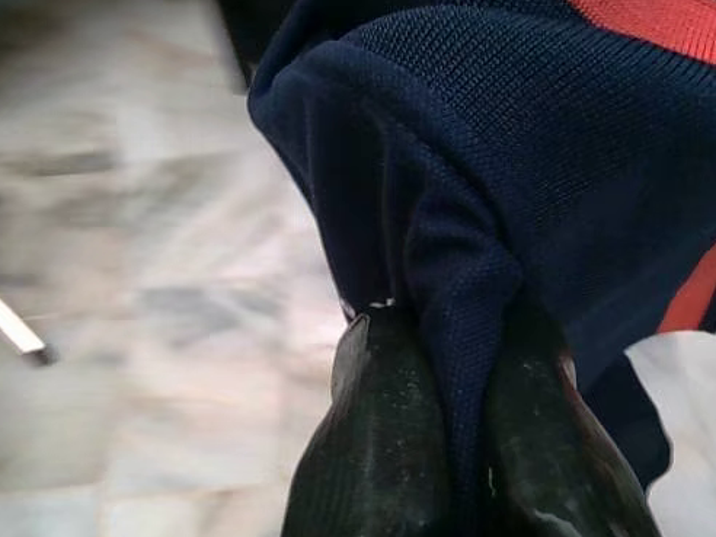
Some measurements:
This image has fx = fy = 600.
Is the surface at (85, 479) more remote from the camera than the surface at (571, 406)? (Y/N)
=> Y
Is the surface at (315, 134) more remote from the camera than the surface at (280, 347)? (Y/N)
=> N
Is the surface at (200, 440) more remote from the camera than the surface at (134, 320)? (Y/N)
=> N
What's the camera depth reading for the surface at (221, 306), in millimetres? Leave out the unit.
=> 1002
